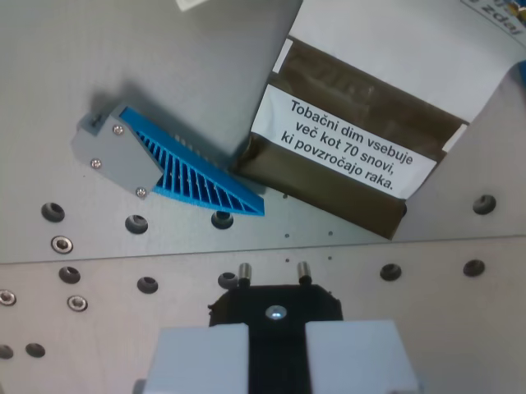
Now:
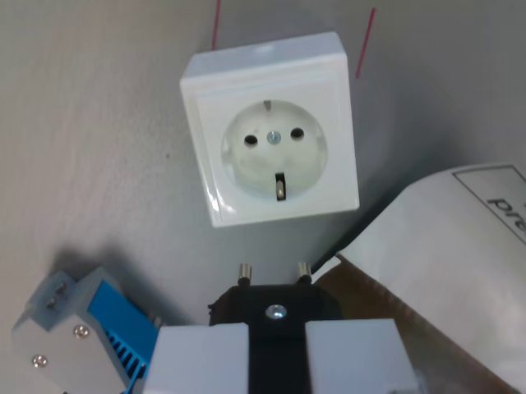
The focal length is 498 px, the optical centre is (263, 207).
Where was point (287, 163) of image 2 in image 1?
out of view
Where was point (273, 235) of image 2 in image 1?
[241, 39]
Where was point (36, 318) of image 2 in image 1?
[85, 128]
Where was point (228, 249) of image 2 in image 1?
[212, 60]
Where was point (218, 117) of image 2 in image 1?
out of view
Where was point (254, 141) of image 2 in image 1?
out of view
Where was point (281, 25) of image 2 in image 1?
out of view
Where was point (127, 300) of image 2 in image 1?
[149, 120]
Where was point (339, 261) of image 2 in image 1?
[293, 42]
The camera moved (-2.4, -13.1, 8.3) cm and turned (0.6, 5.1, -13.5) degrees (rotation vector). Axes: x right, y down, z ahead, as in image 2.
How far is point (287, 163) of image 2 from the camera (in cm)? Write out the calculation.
Match in image 1: out of view, so can't triangulate
Depth ≈ 20.7 cm
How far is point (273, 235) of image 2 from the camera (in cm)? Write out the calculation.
Match in image 1: (241, 39)
Lens distortion: small
With the camera's turn undone = (241, 39) rotated by (-0.6, -5.1, 13.5) degrees = (236, 38)
Disparity in y = 38 - 235 = -197 px
Pixels from centre = 38 - 207 = -169 px
Depth = (focal length · move down - pixels from centre · move ahead) / disparity = (498 · (-13.1) - (-169) · 8.3) / (-197) = (-6523.8 - (-1402.7)) / (-197) = -5121.1 / (-197) = 26.0 cm
